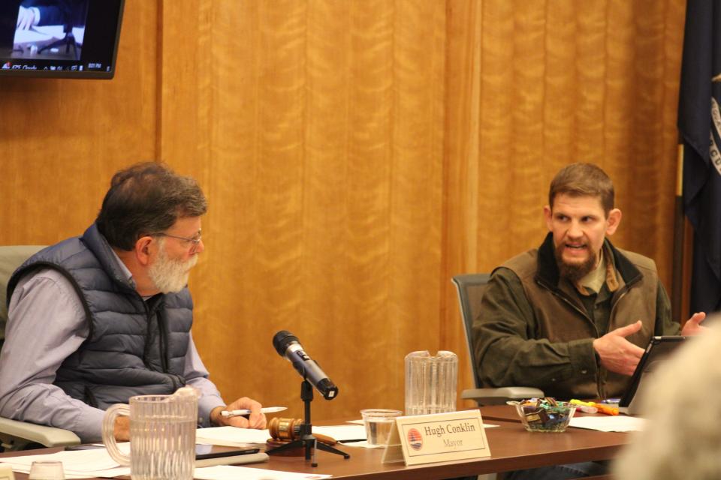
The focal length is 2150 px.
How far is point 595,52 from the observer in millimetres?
11073

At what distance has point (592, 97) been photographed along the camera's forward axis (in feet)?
36.3

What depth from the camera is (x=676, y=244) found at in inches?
439

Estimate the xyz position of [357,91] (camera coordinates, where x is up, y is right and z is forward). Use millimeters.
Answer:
(660, -15, 9516)

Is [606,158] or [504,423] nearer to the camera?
[504,423]

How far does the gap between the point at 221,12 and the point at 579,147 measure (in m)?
2.87

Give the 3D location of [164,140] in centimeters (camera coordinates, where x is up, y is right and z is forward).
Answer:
(39, -76, 833)

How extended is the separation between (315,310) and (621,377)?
99.7 inches

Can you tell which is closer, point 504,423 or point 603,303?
point 504,423

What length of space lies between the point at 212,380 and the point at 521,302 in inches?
76.8

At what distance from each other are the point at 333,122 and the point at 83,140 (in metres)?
1.70

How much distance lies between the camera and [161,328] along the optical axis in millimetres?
6119

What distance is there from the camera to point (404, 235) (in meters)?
9.84

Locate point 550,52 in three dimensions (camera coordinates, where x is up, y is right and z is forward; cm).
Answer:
(94, 95, 1077)

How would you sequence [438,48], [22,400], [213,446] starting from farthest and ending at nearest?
[438,48] > [22,400] > [213,446]

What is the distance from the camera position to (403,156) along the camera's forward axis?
978cm

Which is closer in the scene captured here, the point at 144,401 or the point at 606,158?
the point at 144,401

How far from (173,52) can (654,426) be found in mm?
7185

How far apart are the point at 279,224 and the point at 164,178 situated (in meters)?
3.11

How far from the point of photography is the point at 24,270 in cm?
580

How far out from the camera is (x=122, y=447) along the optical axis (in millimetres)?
4459

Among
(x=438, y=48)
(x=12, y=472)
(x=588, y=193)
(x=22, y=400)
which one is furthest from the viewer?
(x=438, y=48)

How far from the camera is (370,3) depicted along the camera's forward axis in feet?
31.4
